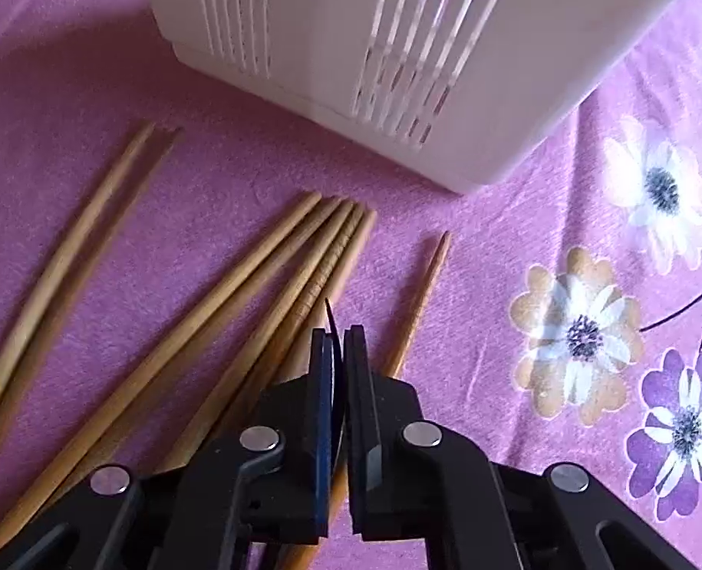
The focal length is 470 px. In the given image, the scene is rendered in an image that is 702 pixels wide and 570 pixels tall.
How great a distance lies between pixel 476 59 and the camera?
0.10 metres

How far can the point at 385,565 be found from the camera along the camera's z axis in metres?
0.14

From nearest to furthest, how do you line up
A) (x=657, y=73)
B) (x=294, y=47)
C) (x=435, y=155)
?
1. (x=294, y=47)
2. (x=435, y=155)
3. (x=657, y=73)

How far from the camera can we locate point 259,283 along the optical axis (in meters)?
0.15

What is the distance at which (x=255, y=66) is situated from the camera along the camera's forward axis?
14.0 cm

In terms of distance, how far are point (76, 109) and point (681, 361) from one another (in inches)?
10.63

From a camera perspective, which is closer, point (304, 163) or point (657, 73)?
point (304, 163)

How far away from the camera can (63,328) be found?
13.8 cm

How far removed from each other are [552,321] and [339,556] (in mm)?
109

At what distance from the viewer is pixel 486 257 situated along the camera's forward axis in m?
0.16

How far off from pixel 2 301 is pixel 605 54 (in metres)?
0.19

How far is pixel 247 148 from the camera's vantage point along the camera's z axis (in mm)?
159

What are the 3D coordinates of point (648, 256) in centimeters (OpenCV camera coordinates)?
(12.6, -0.8, 17.1)

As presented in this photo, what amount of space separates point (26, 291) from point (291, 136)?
0.11 metres

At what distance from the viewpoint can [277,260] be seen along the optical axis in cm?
15.1

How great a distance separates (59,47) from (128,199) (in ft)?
0.29

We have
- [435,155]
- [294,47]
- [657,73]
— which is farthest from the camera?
[657,73]

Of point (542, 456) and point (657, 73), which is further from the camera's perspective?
point (657, 73)

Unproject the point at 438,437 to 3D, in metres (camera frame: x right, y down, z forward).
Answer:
(0.016, 0.029, 0.084)

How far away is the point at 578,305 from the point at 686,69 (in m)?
0.17

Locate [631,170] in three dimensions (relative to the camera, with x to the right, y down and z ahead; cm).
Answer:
(12.6, -4.7, 18.0)

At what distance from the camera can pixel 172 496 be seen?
0.07 m
